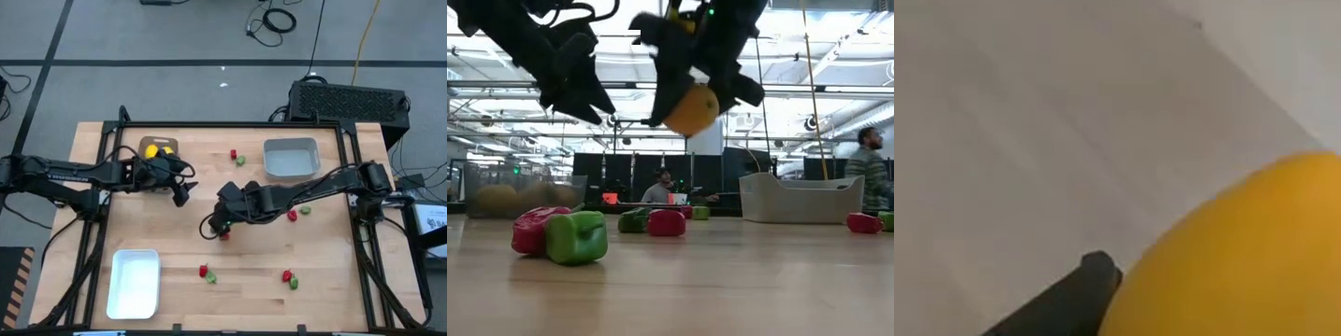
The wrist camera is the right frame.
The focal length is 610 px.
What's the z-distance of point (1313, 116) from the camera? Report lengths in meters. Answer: 0.232
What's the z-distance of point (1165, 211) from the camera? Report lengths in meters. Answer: 0.235
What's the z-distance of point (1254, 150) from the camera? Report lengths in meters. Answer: 0.233
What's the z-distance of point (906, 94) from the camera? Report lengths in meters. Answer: 0.277
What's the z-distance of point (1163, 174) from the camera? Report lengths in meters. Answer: 0.240
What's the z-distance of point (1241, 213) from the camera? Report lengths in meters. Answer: 0.078
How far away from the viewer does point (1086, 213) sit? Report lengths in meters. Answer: 0.243
